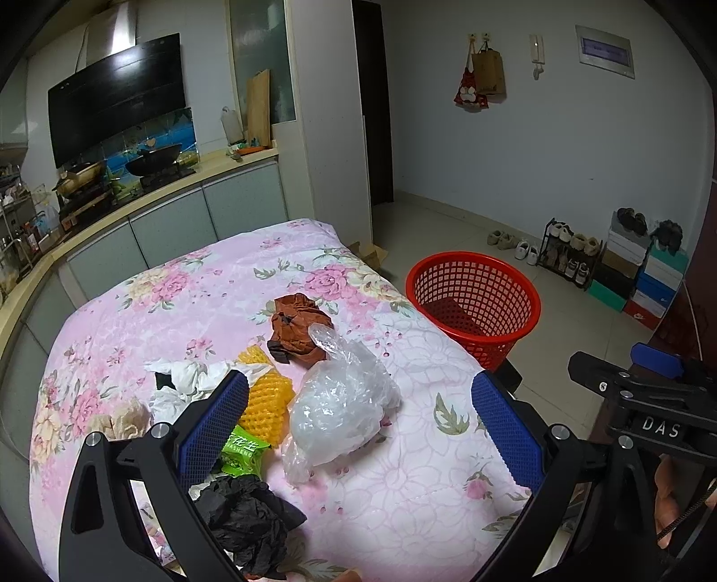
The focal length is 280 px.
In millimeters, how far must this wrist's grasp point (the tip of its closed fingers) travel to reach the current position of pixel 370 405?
70

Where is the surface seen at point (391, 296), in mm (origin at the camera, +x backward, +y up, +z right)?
(-351, 1, 43)

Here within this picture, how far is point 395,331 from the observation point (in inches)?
11.75

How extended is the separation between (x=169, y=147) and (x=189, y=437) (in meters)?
1.425

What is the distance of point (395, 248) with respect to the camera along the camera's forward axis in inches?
71.58

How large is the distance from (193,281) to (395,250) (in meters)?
1.513

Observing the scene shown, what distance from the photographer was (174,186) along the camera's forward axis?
0.913 meters

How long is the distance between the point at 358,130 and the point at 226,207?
0.690 meters

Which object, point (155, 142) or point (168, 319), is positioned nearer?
point (168, 319)

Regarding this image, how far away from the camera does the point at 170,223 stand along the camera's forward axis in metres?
0.966

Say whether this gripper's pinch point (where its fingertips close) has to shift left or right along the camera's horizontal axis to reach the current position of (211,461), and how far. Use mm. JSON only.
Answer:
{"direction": "left", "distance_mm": 48}

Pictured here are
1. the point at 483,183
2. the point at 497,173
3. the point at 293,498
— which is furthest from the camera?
the point at 483,183

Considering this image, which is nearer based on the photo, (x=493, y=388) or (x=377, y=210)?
(x=493, y=388)

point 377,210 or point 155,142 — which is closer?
point 155,142

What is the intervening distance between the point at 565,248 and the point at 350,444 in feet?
5.955

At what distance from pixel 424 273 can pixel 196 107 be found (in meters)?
1.675

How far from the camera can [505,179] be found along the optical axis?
166.1cm

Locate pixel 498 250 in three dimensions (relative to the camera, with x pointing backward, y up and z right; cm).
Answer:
(-172.8, 33.2, 98.2)

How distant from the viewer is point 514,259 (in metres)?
1.621

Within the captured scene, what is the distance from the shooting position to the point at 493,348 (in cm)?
31.9

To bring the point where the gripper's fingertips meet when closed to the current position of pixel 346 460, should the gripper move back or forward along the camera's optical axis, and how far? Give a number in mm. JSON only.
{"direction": "forward", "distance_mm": 64}

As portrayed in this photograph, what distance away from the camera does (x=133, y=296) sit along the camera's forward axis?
0.397m

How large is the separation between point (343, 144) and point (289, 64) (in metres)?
0.432

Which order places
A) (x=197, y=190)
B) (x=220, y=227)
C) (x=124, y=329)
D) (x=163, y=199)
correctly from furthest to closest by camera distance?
(x=220, y=227), (x=197, y=190), (x=163, y=199), (x=124, y=329)

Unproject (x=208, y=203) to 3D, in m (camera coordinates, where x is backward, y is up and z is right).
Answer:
(-1.050, 0.417, -0.663)

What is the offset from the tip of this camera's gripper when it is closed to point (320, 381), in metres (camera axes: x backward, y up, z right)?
(-0.055, -0.023, -0.026)

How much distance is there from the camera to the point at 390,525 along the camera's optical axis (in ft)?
0.486
